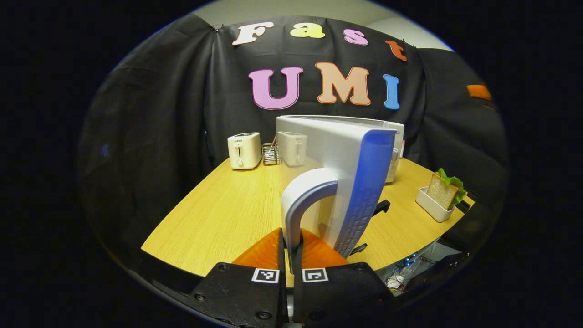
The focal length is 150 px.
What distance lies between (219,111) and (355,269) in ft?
2.886

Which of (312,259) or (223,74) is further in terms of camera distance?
(223,74)

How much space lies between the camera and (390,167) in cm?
40.7

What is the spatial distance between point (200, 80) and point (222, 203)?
75.6 centimetres

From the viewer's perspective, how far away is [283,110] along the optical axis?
72.4cm

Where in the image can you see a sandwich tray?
(435, 205)

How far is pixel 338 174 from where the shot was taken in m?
0.092

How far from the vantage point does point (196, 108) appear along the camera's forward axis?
1.959 feet

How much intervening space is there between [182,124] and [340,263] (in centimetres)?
76.6

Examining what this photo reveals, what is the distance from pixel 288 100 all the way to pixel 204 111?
1.562 feet

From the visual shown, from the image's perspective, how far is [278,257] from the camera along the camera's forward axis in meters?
0.085

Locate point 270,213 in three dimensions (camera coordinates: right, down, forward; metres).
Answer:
(-0.051, 0.127, 0.330)

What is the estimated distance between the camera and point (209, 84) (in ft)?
1.986

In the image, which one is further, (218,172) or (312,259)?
(218,172)

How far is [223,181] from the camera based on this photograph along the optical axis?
497mm

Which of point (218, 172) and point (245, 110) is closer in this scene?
point (218, 172)

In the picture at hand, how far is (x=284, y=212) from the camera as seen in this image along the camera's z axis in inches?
3.71

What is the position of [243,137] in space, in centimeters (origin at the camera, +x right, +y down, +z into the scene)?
(-19.5, -13.6, 55.4)
